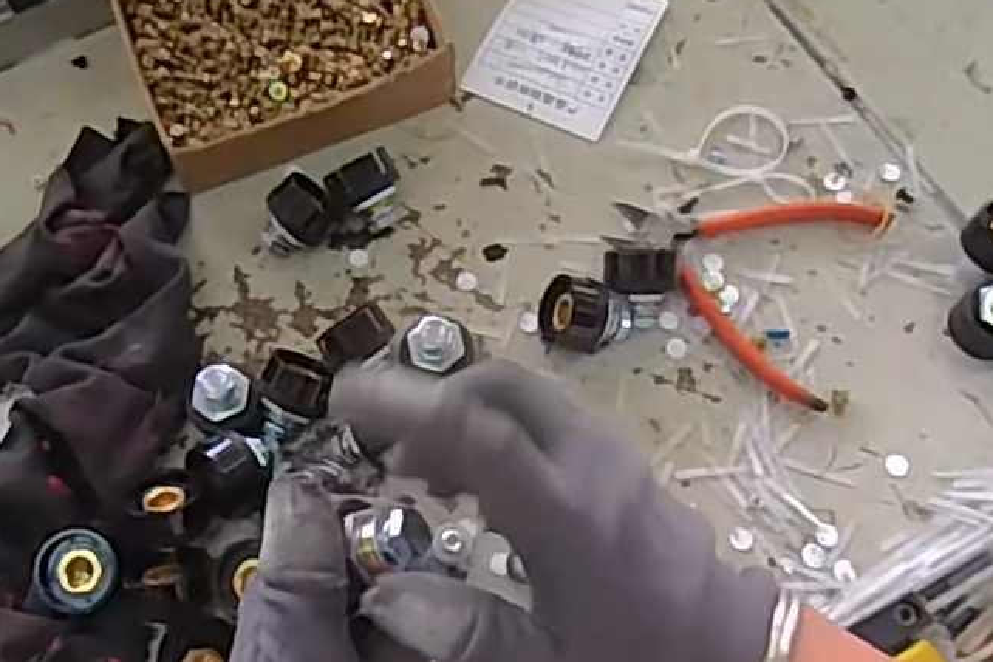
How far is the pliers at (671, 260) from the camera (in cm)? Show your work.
Edges: (616, 208), (893, 209)
True size across the line of sight ≈ 15.0 cm
Size in the image = √((893 - 616)² + (209 - 208)²) = 277 px
Focal length ≈ 990 px
Distance = focal length · true size / size in the image = 990 · 15.0 / 277 = 53.6 cm
